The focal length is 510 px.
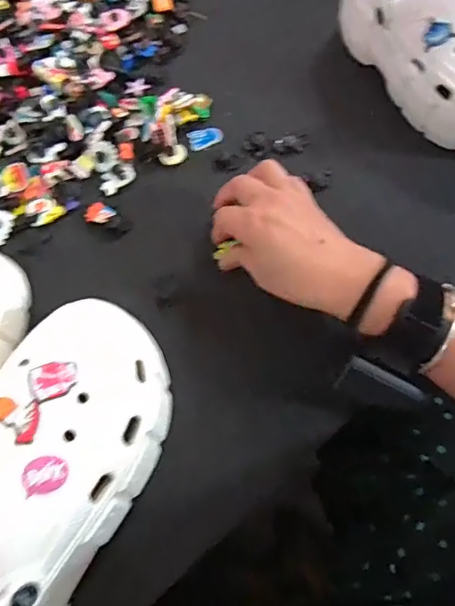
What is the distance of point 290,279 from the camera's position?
0.367 metres

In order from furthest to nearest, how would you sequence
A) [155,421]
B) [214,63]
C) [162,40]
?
[214,63]
[162,40]
[155,421]

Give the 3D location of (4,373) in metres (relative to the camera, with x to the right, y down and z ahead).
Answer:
(-0.140, 0.042, 0.338)

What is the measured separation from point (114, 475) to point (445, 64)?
41.1 centimetres

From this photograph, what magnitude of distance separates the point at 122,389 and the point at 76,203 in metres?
0.216

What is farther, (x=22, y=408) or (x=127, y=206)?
(x=127, y=206)

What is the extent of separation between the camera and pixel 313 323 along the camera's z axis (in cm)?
40.4

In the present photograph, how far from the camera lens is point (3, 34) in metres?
0.562

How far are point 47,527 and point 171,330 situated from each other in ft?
0.537

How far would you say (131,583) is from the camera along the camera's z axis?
15.15 inches

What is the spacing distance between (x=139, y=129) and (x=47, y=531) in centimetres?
35.7

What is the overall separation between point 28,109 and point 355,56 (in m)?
0.340

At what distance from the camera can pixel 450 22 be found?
1.328ft

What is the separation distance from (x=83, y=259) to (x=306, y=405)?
9.54 inches

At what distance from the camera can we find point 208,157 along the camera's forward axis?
19.15 inches

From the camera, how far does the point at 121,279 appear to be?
489 millimetres

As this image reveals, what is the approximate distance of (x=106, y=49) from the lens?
53.5cm

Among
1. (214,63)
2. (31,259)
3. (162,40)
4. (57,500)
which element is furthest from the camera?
(214,63)

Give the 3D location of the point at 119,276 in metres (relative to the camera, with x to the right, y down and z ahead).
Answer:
(-0.101, -0.026, 0.489)

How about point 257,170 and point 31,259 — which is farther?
point 31,259

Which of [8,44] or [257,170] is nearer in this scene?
[257,170]

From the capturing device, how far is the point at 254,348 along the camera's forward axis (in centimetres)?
41.6

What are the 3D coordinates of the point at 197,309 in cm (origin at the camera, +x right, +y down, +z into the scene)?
(-2.3, 0.4, 42.3)
